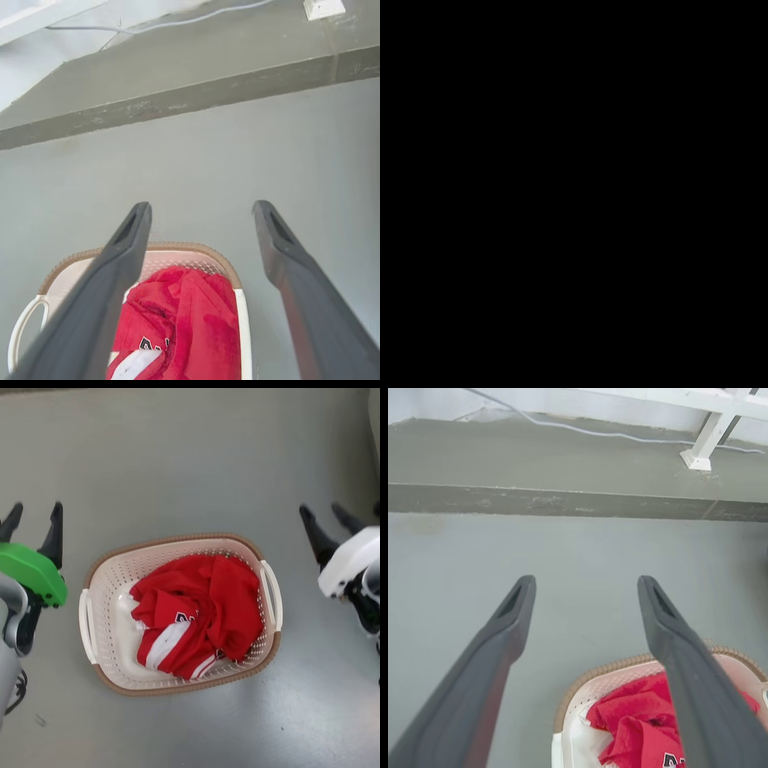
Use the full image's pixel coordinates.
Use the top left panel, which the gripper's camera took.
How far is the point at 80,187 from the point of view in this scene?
24.84 inches

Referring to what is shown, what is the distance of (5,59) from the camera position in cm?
72.0

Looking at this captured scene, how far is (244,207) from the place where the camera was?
0.461 m

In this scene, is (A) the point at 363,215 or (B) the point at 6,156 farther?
(B) the point at 6,156

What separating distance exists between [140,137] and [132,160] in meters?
0.064

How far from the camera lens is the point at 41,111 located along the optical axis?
0.716 m

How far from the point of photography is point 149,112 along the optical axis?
63.2 cm

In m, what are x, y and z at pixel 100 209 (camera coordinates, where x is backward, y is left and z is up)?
(-0.574, 0.197, -0.044)

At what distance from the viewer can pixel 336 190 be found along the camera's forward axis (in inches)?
16.54

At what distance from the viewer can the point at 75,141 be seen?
2.373 ft

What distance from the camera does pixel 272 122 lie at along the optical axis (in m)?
0.526

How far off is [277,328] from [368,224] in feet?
0.667

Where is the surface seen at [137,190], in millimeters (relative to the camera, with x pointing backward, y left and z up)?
(-564, 113, 0)

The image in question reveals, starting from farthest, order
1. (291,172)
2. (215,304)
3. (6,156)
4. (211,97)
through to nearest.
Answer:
(6,156) → (211,97) → (291,172) → (215,304)

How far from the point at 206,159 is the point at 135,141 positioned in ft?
0.672

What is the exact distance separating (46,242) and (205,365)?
1.524 feet

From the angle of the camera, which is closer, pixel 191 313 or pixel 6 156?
pixel 191 313
